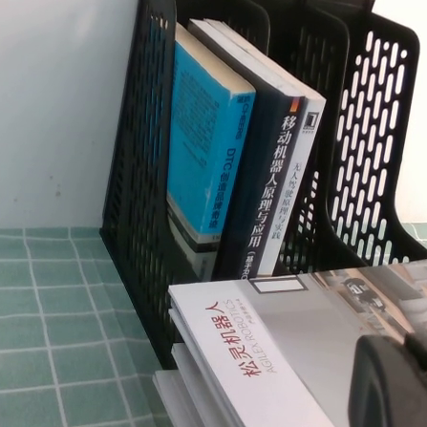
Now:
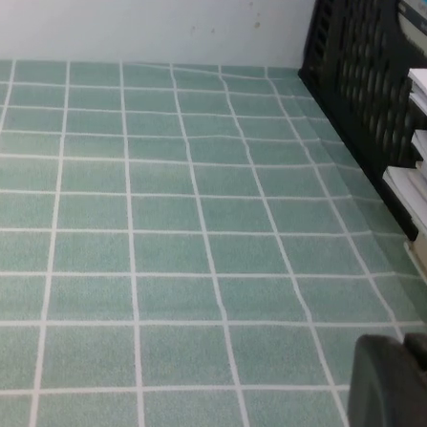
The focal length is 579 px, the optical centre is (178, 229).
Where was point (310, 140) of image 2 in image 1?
[105, 311]
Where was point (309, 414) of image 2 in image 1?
out of view
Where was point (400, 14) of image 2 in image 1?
[169, 217]
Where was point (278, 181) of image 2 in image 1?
[72, 363]
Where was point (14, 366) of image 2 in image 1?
out of view
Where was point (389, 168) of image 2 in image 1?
[156, 373]
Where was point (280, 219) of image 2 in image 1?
[71, 410]
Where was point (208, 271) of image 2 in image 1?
out of view
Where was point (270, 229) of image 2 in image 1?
[60, 424]
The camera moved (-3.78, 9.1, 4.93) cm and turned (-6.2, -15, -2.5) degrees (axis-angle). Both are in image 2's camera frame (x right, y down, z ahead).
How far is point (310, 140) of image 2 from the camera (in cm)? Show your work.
Match in image 1: (105, 311)
Lens distortion: small
Corrected for the turn = (105, 311) rotated by (6.2, 15, 2.5) degrees = (255, 248)
Disparity in y = 248 - 140 = 108 px
Pixels from centre = 248 - 229 = 19 px
Depth = (focal length × move down - pixels from centre × move ahead) / disparity = (579 × 9.1 - 19 × 4.93) / 108 = (5268.9 - 93.67) / 108 = 5175.23 / 108 = 47.9 cm
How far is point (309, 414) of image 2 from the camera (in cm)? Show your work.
Match in image 1: out of view, so can't triangulate
Estimated depth ≈ 28.0 cm
